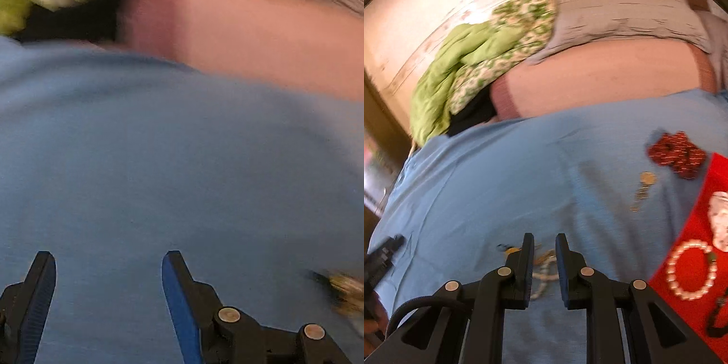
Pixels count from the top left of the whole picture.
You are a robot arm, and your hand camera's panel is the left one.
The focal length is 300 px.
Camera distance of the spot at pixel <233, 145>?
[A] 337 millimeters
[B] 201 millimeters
[A]

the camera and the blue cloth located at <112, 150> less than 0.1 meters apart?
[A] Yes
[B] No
[B]

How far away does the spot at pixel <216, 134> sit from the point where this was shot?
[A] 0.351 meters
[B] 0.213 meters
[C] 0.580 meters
[A]

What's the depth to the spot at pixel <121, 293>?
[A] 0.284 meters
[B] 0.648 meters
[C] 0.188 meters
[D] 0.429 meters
[C]

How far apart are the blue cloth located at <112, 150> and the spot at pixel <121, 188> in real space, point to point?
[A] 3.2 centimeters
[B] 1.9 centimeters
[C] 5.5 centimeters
[C]

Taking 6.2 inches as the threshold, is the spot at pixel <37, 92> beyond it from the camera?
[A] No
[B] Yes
[B]

